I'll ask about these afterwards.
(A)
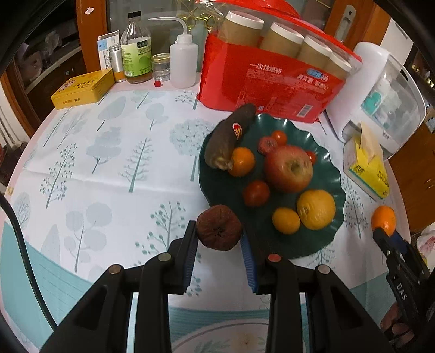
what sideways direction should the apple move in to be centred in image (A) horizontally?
left
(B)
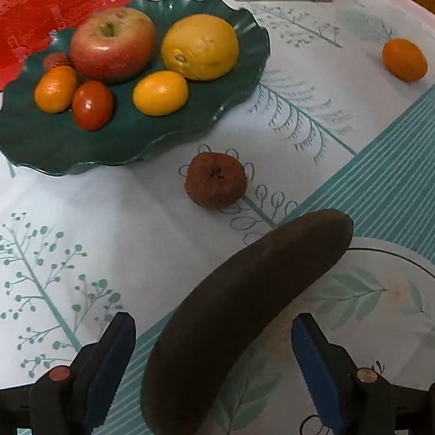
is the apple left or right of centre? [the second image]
left
